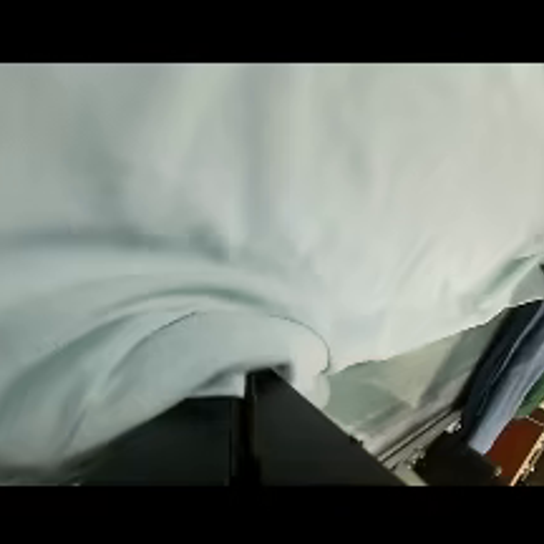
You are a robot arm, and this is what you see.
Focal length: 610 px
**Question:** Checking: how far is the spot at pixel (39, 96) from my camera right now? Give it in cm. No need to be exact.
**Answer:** approximately 12 cm

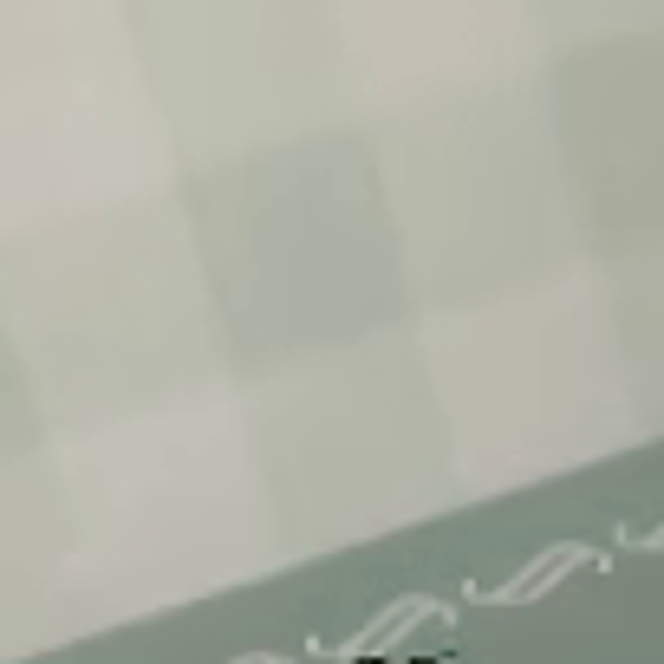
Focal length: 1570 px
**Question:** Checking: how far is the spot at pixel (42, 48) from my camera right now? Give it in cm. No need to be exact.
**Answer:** approximately 31 cm

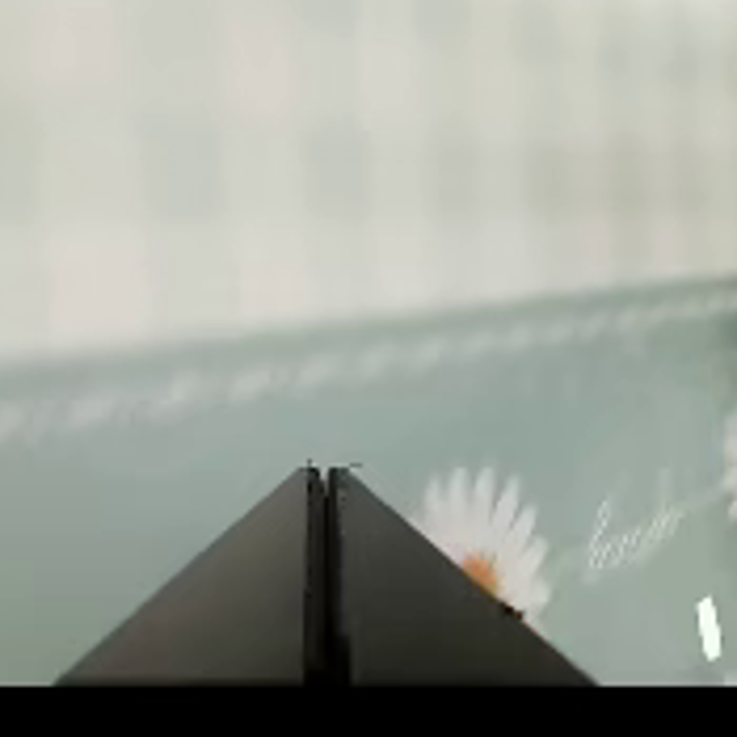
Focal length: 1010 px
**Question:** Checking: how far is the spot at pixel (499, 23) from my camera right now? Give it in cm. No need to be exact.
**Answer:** approximately 52 cm

